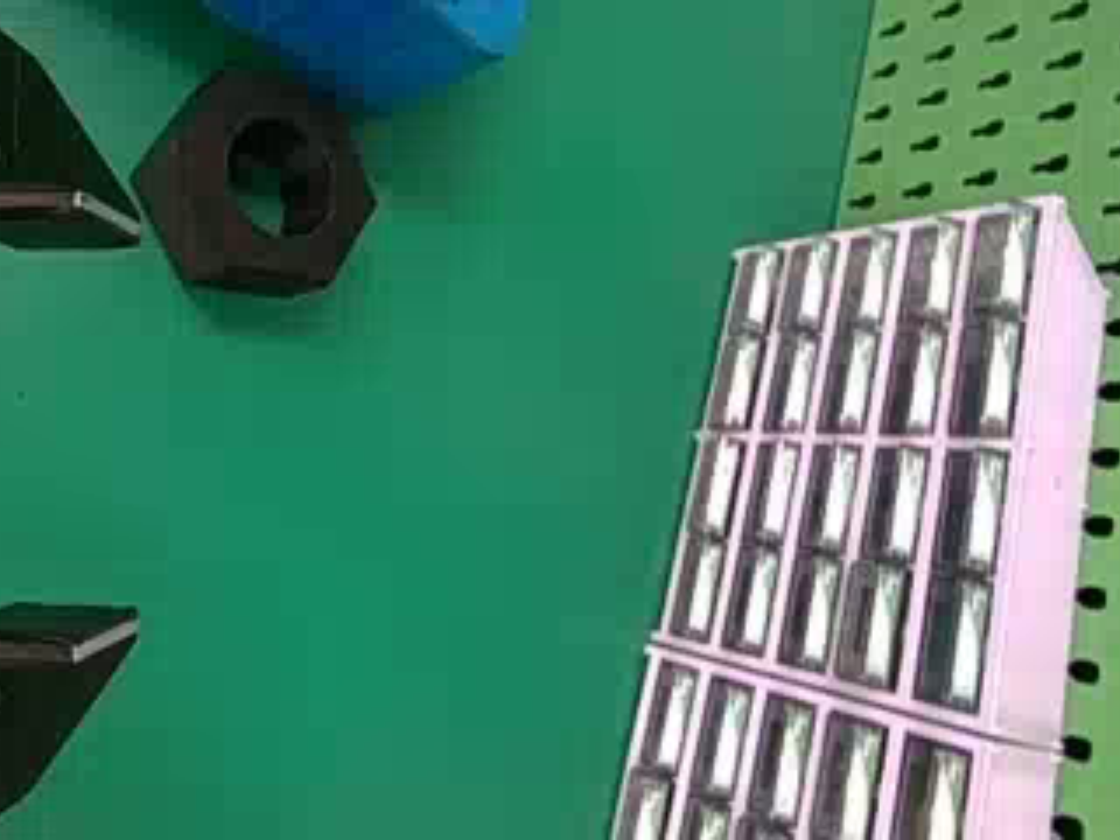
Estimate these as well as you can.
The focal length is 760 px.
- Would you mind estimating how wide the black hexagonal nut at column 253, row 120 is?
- My estimate is 8.6 cm.
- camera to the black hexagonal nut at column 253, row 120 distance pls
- Depth: 31.2 cm.
